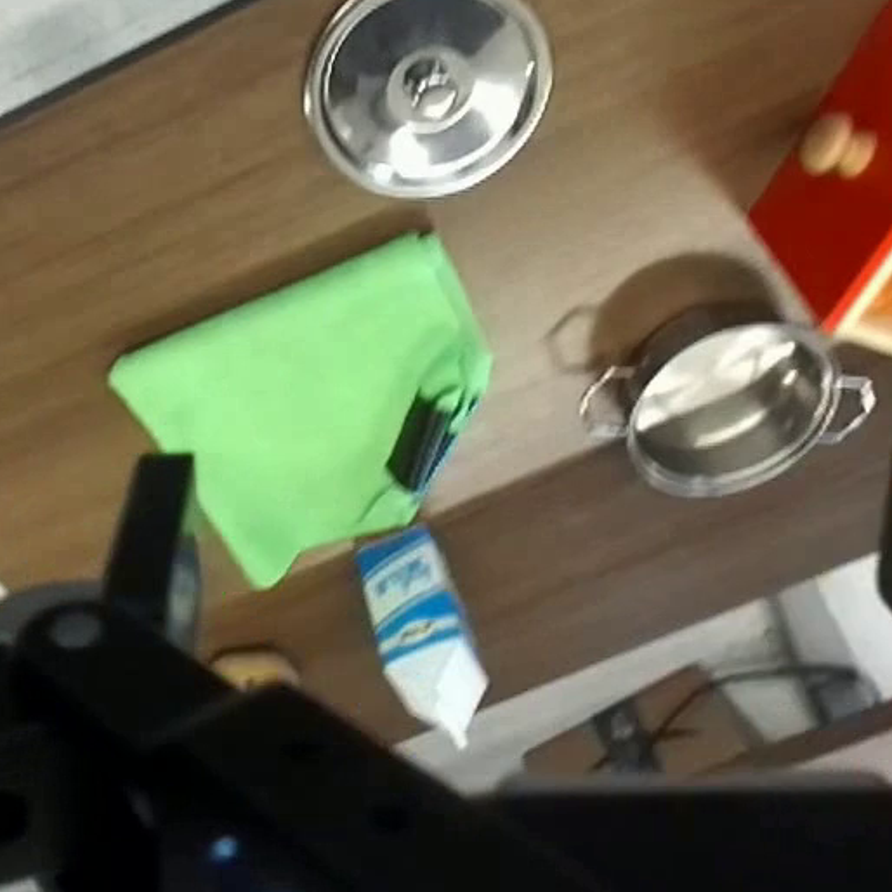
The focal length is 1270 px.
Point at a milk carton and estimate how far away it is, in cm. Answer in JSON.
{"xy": [429, 656], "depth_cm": 58.7}
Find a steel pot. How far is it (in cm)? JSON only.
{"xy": [738, 393], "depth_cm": 60.1}
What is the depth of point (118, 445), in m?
0.586
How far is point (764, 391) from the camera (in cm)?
60.4
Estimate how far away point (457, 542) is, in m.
0.650
